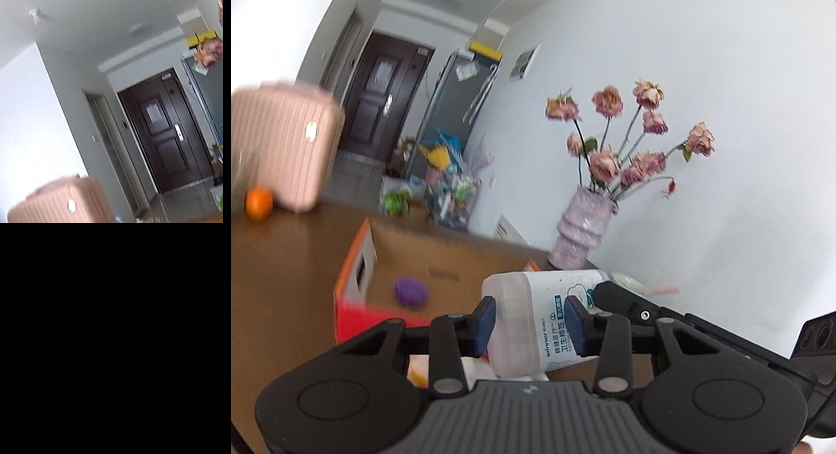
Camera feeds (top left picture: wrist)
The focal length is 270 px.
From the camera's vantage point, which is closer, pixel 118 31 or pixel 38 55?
pixel 38 55

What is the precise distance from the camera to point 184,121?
4816mm

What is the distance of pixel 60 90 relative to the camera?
10.898 feet

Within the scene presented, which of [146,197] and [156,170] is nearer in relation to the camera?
[146,197]

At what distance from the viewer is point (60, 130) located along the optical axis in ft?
10.266

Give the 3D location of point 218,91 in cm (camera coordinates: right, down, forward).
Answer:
(122.8, -27.9, 300.2)

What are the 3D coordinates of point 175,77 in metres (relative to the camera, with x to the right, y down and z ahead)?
(1.147, -0.649, 4.891)

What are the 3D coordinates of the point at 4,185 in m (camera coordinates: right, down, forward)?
(-1.466, 0.942, 3.406)

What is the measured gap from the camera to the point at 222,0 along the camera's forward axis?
0.511 m

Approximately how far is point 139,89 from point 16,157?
2687 mm

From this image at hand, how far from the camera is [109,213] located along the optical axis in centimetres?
79.0

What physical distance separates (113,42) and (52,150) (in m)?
2.068

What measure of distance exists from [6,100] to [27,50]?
701mm

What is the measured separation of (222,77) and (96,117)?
1945mm

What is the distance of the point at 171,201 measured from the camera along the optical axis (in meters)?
4.133

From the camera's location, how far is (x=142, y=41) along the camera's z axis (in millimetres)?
4646

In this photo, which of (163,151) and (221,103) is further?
(163,151)

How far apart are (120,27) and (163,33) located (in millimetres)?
1094

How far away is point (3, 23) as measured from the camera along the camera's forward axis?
2.623 meters

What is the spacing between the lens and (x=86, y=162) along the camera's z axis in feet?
10.311

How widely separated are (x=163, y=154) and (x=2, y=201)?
2.930 metres

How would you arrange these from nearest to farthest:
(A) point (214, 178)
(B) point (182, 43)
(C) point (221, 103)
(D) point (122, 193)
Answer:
(C) point (221, 103)
(D) point (122, 193)
(A) point (214, 178)
(B) point (182, 43)

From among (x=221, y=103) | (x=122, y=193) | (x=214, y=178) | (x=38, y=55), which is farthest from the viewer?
(x=214, y=178)
